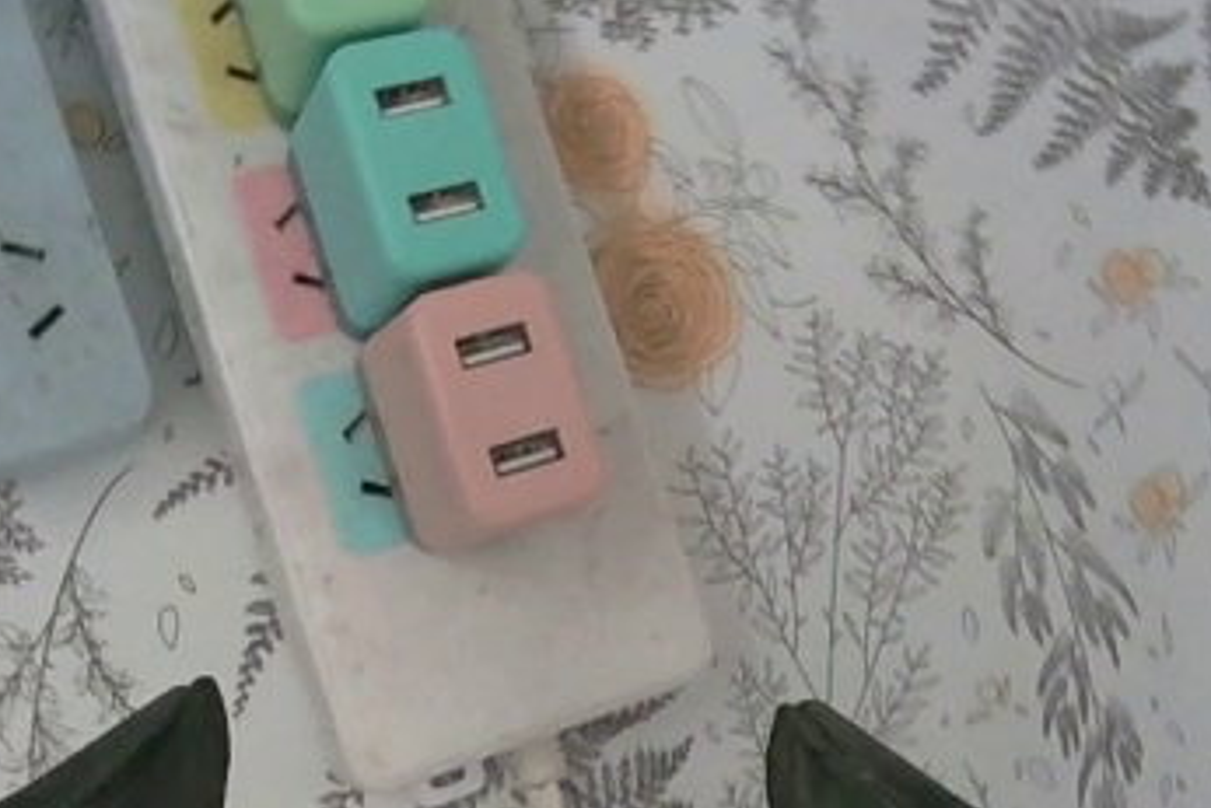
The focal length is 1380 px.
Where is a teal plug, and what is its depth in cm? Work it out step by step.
Position in the image: (400, 145)
Endpoints: (364, 44), (438, 285)
Size in the image = sqrt((438 - 364)^2 + (285 - 44)^2) = 252 px
Physical size ≈ 4.0 cm
Distance from the camera = focal length * physical size / size in the image = 1380 * 4.0 / 252 = 21.9 cm
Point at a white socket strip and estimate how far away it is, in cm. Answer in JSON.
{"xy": [446, 659], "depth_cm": 26.1}
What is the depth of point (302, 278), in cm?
26.1
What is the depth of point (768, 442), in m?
0.318
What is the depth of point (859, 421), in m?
0.325
